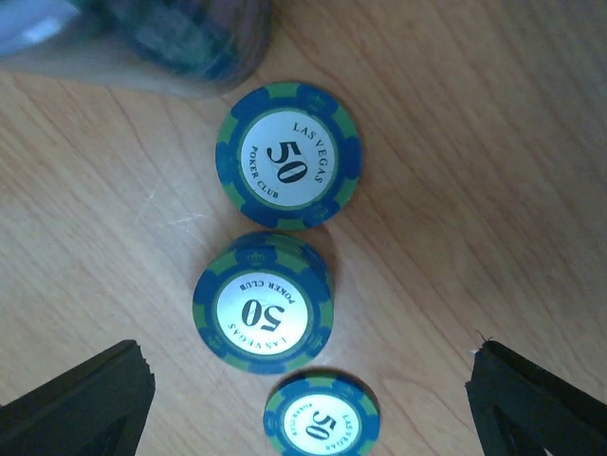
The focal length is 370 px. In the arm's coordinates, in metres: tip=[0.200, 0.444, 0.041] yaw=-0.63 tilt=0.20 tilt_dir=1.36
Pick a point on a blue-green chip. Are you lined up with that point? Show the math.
Blue-green chip: at (321, 412)
Spot straight below the gripper: (311, 339)
Offset right in the picture ≈ 0.003 m
Offset up in the picture ≈ -0.035 m
Picture right, in the arm's axes = (cos(yaw), sin(yaw)) = (cos(-0.63), sin(-0.63)) = (0.808, -0.589)
Picture up, in the arm's axes = (-sin(yaw), cos(yaw)) = (0.589, 0.808)
Move = offset right × picture right + offset up × picture up = 0.003 × (0.808, -0.589) + (-0.035) × (0.589, 0.808) = (-0.018, -0.030) m
New position = tip + move = (0.200, 0.444) + (-0.018, -0.030) = (0.182, 0.414) m
Distance to move = √((-0.018)² + (-0.030)²) = 0.035 m
Lined up (within 0.02 m)? 0.035 ≥ 0.02, so no
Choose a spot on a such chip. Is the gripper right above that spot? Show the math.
Such chip: at (262, 308)
Spot straight below the gripper: (311, 339)
Offset right in the picture ≈ -0.013 m
Offset up in the picture ≈ 0.009 m
Picture right, in the arm's axes = (cos(yaw), sin(yaw)) = (cos(-0.63), sin(-0.63)) = (0.808, -0.589)
Picture up, in the arm's axes = (-sin(yaw), cos(yaw)) = (0.589, 0.808)
Move = offset right × picture right + offset up × picture up = -0.013 × (0.808, -0.589) + 0.009 × (0.589, 0.808) = (-0.005, 0.015) m
New position = tip + move = (0.200, 0.444) + (-0.005, 0.015) = (0.195, 0.459) m
Distance to move = √((-0.005)² + 0.015²) = 0.016 m
Lined up (within 0.02 m)? 0.016 < 0.02, so yes
